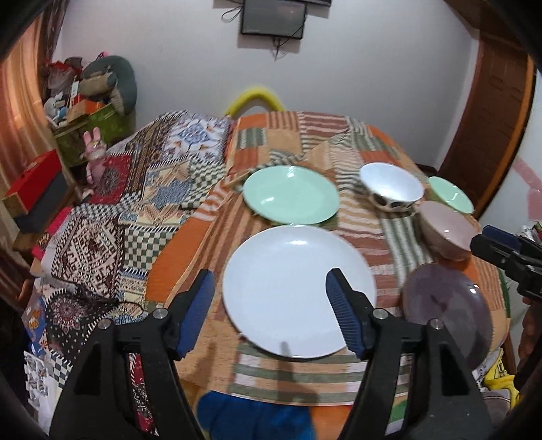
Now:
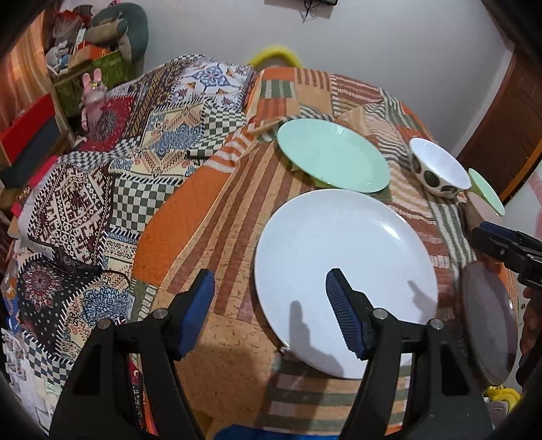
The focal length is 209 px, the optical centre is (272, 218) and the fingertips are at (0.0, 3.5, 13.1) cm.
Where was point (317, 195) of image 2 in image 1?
[269, 232]
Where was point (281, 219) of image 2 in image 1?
[242, 253]
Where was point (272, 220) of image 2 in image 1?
[235, 254]
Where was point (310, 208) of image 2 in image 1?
[264, 243]
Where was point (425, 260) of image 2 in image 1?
[365, 270]
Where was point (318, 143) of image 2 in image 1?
[278, 188]
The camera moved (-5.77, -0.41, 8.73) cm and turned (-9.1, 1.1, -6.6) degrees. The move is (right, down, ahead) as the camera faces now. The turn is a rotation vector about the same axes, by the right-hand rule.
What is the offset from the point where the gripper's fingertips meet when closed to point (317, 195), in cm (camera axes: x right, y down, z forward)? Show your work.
Same point in image 1: (269, 232)
Lens distortion: small
With the camera's turn undone = (269, 232) rotated by (9.1, -1.1, 6.6) degrees = (265, 198)
Disparity in x = 265 - 317 = -52 px
Pixels from centre = 265 - 272 = -7 px
Depth = (focal length · move right - pixels from centre · move ahead) / disparity = (209 · (-5.77) - (-7) · 8.73) / (-52) = (-1205.93 - (-61.11)) / (-52) = -1144.82 / (-52) = 22.0 cm
Right of the camera ≈ 5.0 cm
Down from the camera ≈ -2.5 cm
Offset = (right, down, depth) - fingertips = (5.0, -2.5, 22.0) - (0.0, 3.5, 13.1) = (5.0, -6.0, 8.9) cm
Between the fingers? no
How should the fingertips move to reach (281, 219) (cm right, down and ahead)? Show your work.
Same point in image 1: (242, 253)
Lens distortion: small
With the camera's turn undone = (242, 253) rotated by (9.1, -1.1, 6.6) degrees = (236, 216)
Disparity in x = 236 - 281 = -45 px
Pixels from centre = 236 - 272 = -36 px
Depth = (focal length · move right - pixels from centre · move ahead) / disparity = (209 · (-5.77) - (-36) · 8.73) / (-45) = (-1205.93 - (-314.28)) / (-45) = -891.65 / (-45) = 19.8 cm
Right of the camera = (x - centre x) · depth / focal length = (281 - 272) · 19.8 / 209 = 0.9 cm
Down from the camera = (y - centre y) · depth / focal length = (219 - 218) · 19.8 / 209 = 0.1 cm
Offset = (right, down, depth) - fingertips = (0.9, 0.1, 19.8) - (0.0, 3.5, 13.1) = (0.9, -3.4, 6.7) cm
Between the fingers? no
